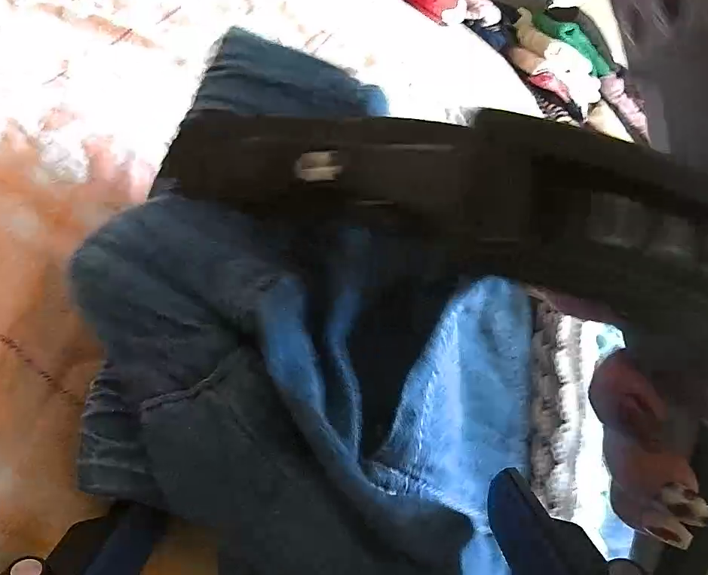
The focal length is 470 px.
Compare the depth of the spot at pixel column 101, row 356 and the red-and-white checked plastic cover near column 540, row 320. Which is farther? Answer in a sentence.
I don't see a red-and-white checked plastic cover.
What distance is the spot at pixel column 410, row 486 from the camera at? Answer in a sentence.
From where the picture was taken, the spot at pixel column 410, row 486 is about 9.7 cm away.
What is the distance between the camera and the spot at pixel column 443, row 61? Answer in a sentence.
The distance between the lens and the spot at pixel column 443, row 61 is 56.7 cm.
